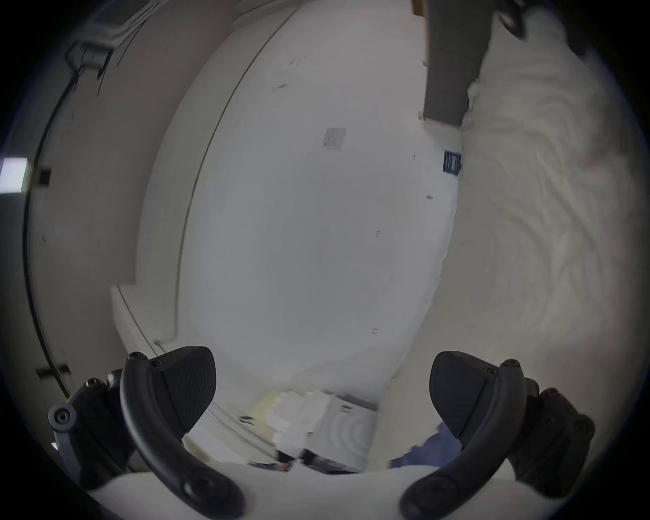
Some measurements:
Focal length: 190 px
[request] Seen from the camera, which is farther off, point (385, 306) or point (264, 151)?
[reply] Point (264, 151), it's more distant.
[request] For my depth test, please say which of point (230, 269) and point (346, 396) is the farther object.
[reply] The farther one is point (230, 269).
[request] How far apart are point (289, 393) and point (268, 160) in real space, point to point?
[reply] About 6.4 feet, straight-line.
